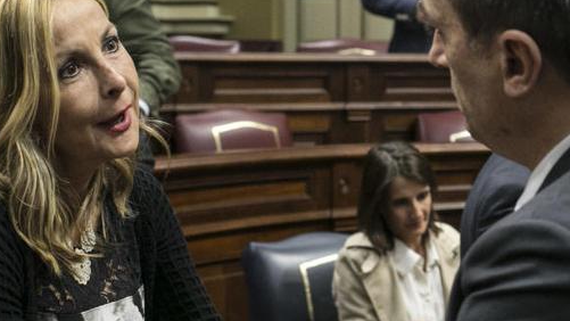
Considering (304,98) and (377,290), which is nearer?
(377,290)

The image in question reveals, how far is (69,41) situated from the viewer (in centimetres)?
182

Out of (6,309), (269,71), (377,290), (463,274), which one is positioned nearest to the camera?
(463,274)

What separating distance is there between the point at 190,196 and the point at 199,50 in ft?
11.9

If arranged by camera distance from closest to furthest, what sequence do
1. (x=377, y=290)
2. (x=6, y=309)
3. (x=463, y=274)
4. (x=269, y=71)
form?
(x=463, y=274) < (x=6, y=309) < (x=377, y=290) < (x=269, y=71)

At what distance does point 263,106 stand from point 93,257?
4.44 metres

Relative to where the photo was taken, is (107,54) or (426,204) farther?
(426,204)

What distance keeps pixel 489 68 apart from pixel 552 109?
6 centimetres

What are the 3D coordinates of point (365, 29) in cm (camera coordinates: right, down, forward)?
(62, -101, 1069)

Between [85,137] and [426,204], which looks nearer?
[85,137]

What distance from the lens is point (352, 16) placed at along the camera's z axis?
10714 millimetres

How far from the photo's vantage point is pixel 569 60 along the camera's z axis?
1.10 m

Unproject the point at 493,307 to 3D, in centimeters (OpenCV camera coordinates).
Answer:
(15, 11, 101)

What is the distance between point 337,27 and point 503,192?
9.28m

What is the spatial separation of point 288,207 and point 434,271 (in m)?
1.13

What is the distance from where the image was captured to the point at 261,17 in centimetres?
1085

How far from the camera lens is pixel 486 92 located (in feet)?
3.74

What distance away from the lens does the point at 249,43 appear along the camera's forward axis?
918 centimetres

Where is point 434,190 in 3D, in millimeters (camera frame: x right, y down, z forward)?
(383, 77, 3552)

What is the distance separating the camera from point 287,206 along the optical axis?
454 centimetres

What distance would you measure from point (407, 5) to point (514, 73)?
518 cm

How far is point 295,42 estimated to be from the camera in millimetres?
10873

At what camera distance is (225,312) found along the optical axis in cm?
422
